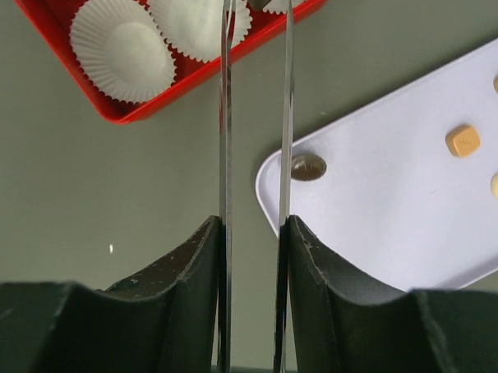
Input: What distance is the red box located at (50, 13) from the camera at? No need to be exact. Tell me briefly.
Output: It's about 23 cm away.
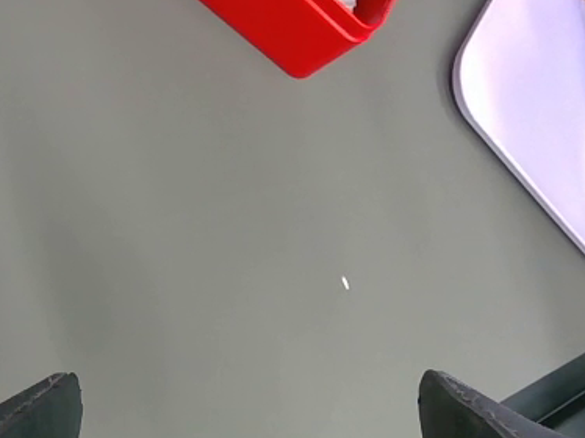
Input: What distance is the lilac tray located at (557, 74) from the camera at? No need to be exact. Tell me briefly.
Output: It's about 45 cm away.
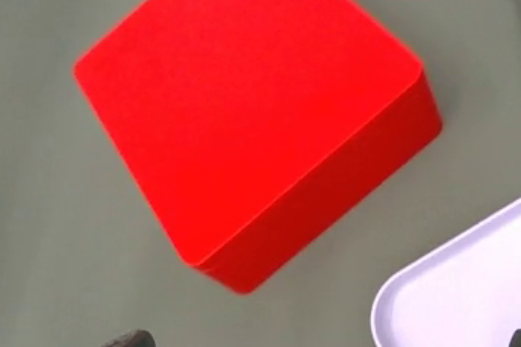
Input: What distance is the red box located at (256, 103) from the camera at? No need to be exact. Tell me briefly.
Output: It's about 40 cm away.
